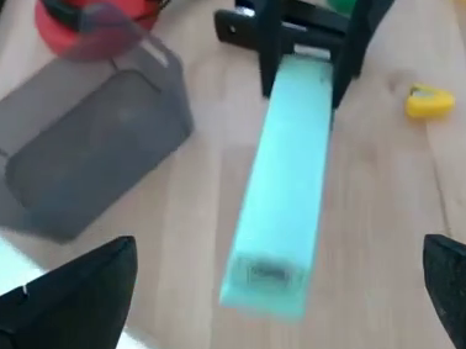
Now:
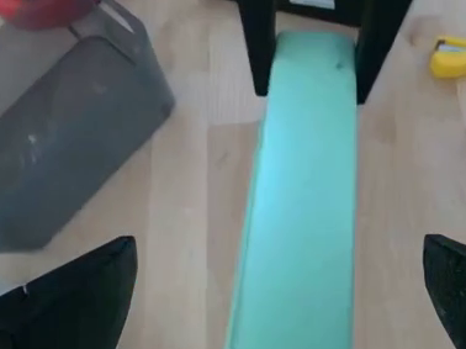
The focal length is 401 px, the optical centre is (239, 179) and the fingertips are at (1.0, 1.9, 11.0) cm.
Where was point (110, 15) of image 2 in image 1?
[148, 51]
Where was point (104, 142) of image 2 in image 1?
[129, 157]
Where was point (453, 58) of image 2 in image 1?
[422, 101]
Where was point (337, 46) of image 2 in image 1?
[322, 68]
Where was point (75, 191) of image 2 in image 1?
[105, 193]
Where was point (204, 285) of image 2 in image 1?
[210, 284]
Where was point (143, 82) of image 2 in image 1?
[168, 107]
